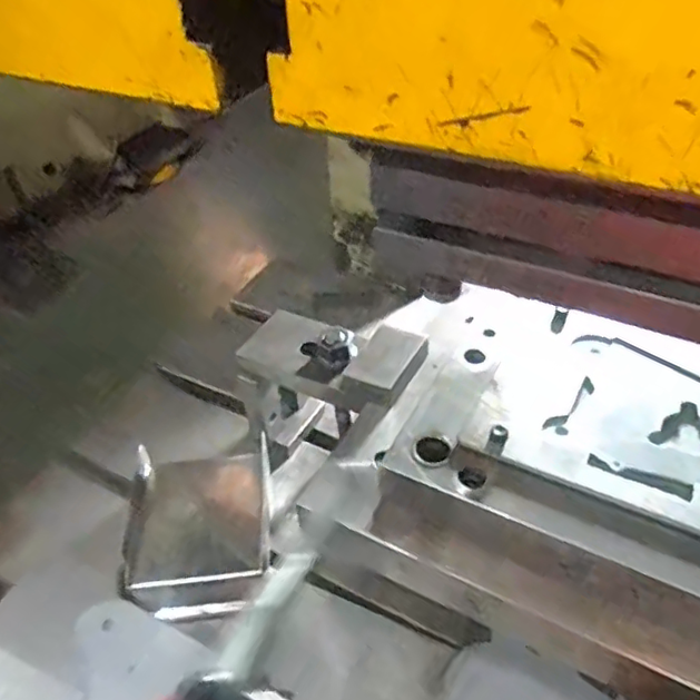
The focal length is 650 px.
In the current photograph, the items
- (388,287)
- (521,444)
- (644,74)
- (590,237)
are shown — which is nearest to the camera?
(644,74)

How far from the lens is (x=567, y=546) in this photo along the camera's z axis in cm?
44.4

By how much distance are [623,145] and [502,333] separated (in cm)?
41.5

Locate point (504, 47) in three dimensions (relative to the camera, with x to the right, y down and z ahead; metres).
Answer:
(0.039, -0.077, 0.168)

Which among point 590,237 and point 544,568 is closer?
point 590,237

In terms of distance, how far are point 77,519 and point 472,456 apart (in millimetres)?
422

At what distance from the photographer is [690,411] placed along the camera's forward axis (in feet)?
1.642

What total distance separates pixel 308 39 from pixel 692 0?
9.9 cm

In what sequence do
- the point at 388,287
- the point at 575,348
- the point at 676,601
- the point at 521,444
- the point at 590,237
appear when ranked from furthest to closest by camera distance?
the point at 388,287, the point at 575,348, the point at 521,444, the point at 676,601, the point at 590,237

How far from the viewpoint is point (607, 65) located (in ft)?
0.525

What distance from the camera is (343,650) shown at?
563mm

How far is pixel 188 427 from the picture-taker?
78.1 cm

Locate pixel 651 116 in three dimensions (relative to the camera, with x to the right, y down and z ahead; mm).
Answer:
(73, -57, 162)

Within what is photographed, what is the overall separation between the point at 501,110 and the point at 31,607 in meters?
0.624

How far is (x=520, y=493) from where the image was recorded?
458mm

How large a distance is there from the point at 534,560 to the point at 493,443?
8.5 centimetres

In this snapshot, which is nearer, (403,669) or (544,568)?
(544,568)

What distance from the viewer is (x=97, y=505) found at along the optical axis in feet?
2.193

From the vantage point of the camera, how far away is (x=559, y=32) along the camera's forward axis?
6.30 inches

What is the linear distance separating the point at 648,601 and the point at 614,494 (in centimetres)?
6.9

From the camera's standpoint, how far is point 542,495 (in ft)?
1.494

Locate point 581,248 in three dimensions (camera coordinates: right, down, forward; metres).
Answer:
(0.111, -0.049, 0.319)

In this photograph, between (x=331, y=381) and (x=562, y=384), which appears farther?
(x=331, y=381)
